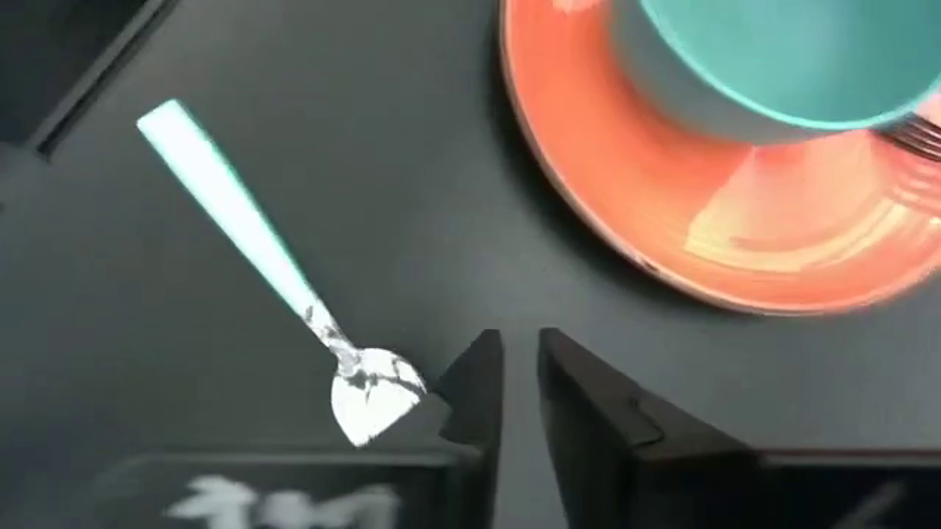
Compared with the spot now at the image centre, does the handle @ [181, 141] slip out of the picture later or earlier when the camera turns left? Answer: Later.
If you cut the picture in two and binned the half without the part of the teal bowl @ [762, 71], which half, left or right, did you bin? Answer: Left.
